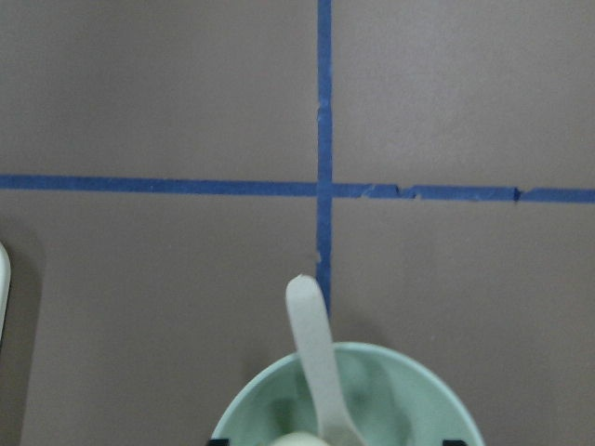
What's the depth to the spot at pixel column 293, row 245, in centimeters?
27.3cm

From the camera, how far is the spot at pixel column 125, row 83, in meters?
0.297m

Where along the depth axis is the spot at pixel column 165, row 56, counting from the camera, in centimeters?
30.1cm

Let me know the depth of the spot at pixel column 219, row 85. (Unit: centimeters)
29.6cm

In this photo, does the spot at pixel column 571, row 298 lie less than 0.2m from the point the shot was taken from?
no

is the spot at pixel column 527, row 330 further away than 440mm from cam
no

